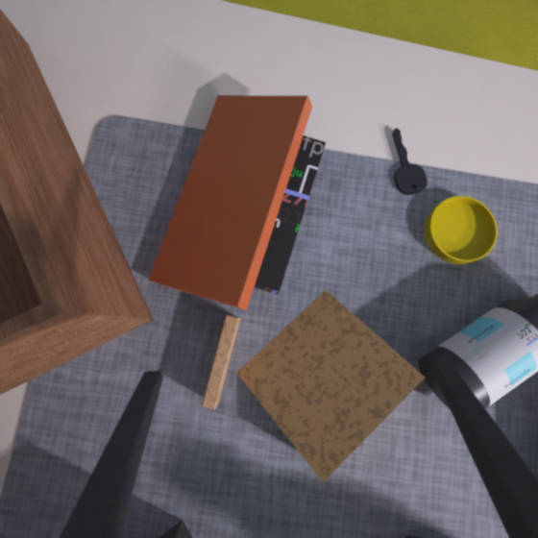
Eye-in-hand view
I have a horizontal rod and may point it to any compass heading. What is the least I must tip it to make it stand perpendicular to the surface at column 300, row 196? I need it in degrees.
90°.
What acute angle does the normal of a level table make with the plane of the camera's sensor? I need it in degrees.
80°.
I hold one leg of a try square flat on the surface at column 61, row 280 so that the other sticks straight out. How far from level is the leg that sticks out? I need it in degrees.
0°.
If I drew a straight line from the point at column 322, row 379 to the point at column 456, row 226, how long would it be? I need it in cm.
16 cm.
